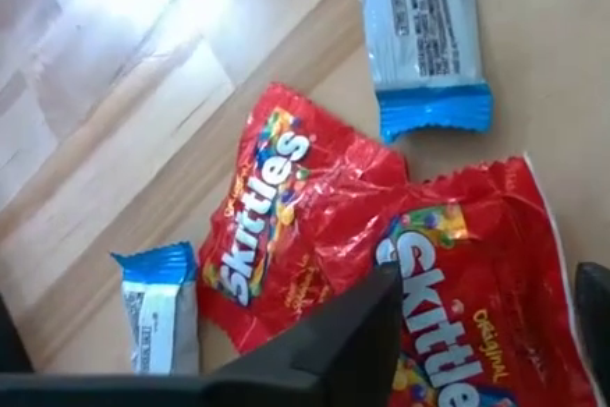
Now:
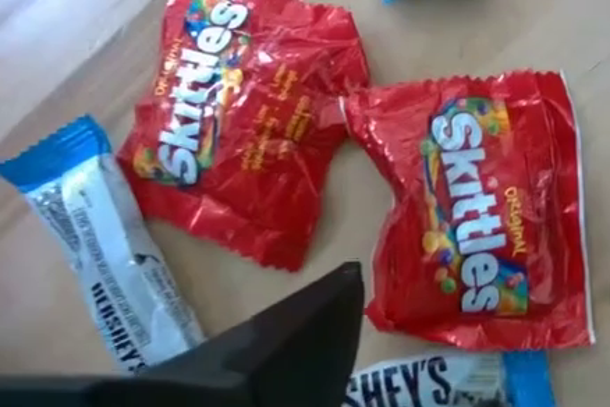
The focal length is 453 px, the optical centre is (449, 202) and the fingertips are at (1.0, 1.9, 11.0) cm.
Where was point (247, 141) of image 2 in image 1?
[290, 281]
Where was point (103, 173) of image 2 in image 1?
[178, 300]
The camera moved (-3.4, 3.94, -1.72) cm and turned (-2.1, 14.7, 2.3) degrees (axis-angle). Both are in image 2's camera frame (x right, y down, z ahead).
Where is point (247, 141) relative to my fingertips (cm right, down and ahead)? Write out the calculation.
Match in image 1: (290, 281)
Lens distortion: small
With the camera's turn undone = (290, 281) rotated by (2.1, -14.7, -2.3) degrees = (148, 283)
Shift in y = 283 − 141 = 142 px
Pixels from centre = 283 − 202 = 81 px
Depth = (focal length × move down − pixels from centre × move ahead) ÷ shift = (453 × 3.94 − 81 × (-1.72)) ÷ 142 = (1784.82 − (-139.32)) ÷ 142 = 1924.14 ÷ 142 = 13.6 cm
Right of the camera = (x − centre x) × depth ÷ focal length = (247 − 449) × 13.6 ÷ 453 = -6.1 cm
Down from the camera = (y − centre y) × depth ÷ focal length = (141 − 202) × 13.6 ÷ 453 = -1.8 cm
Offset = (right, down, depth) − fingertips = (-6.1, -1.8, 13.6) − (1.0, 1.9, 11.0) = (-7.1, -3.7, 2.6) cm
If I closed now, would that point be between the fingertips? no
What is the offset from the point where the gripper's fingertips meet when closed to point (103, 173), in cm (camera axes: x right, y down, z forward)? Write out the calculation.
Match in image 1: (178, 300)
Lens distortion: small
With the camera's turn undone = (178, 300) rotated by (2.1, -14.7, -2.3) degrees = (-4, 318)
Shift in y = 318 − 173 = 145 px
Pixels from centre = 318 − 202 = 116 px
Depth = (focal length × move down − pixels from centre × move ahead) ÷ shift = (453 × 3.94 − 116 × (-1.72)) ÷ 145 = (1784.82 − (-199.52)) ÷ 145 = 1984.34 ÷ 145 = 13.7 cm
Right of the camera = (x − centre x) × depth ÷ focal length = (103 − 449) × 13.7 ÷ 453 = -10.5 cm
Down from the camera = (y − centre y) × depth ÷ focal length = (173 − 202) × 13.7 ÷ 453 = -0.9 cm
Offset = (right, down, depth) − fingertips = (-10.5, -0.9, 13.7) − (1.0, 1.9, 11.0) = (-11.5, -2.8, 2.7) cm
If I closed now, would that point be between the fingertips? no
